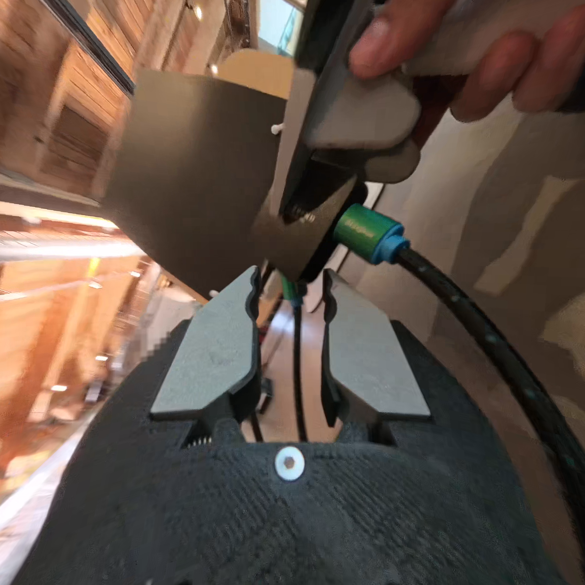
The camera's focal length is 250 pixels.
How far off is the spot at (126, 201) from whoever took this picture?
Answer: 46.6 cm from the camera.
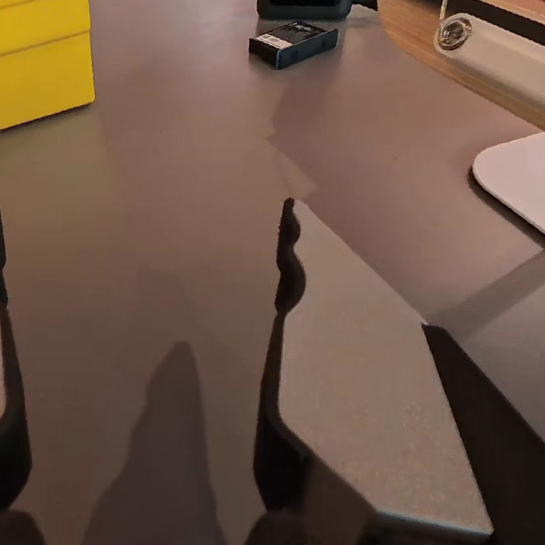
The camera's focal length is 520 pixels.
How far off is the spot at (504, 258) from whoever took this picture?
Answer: 26.6 cm from the camera.
